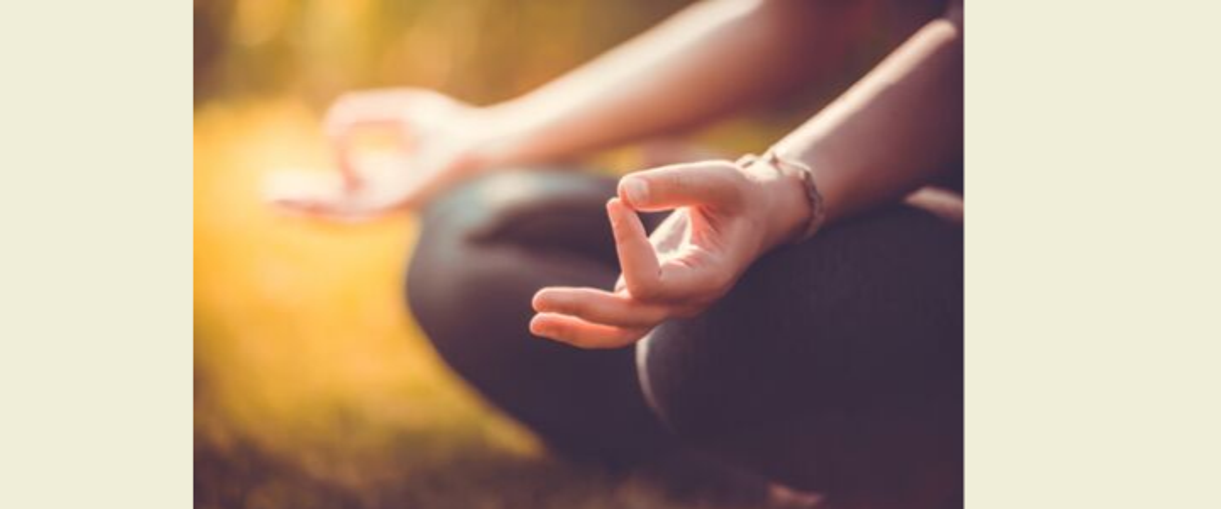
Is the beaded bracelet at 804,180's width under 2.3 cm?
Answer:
No
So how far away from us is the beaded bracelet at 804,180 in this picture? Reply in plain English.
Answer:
From the lens, the beaded bracelet at 804,180 is about 57.2 in away.
